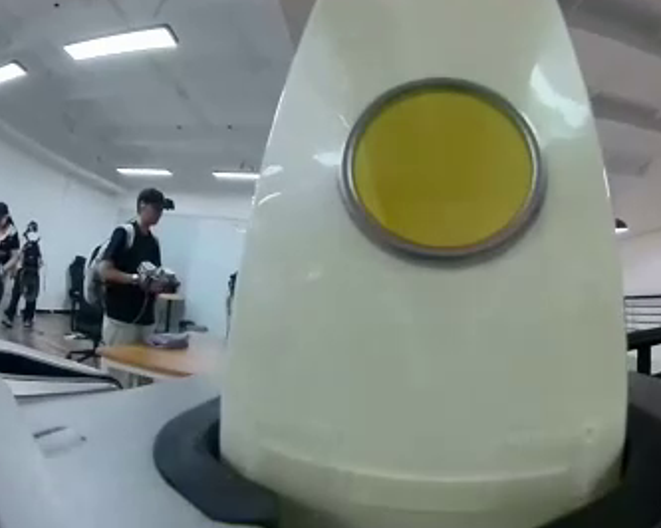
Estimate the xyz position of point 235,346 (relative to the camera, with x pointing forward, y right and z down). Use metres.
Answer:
(0.082, -0.025, 0.022)

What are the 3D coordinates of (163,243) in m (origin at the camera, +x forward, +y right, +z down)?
(6.397, -3.571, -0.332)

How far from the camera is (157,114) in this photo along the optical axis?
456.3 cm

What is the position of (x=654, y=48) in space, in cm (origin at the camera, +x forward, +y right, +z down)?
(131.8, 308.0, -201.5)

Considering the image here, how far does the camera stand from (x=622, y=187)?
4071mm

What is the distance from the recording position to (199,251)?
6272mm

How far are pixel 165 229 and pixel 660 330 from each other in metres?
7.53

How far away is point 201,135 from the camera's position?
205.79 inches

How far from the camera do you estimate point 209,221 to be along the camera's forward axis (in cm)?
630.6

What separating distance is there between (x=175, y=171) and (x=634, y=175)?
9592mm

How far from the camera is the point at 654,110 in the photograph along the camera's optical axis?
2282 mm

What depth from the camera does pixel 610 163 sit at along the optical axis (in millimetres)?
3677

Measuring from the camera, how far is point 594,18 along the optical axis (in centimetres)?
143.2

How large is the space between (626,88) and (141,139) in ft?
26.86

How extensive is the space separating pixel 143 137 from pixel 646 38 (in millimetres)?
7908

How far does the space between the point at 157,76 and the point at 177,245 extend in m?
3.57

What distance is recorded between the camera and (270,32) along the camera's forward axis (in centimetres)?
262.8
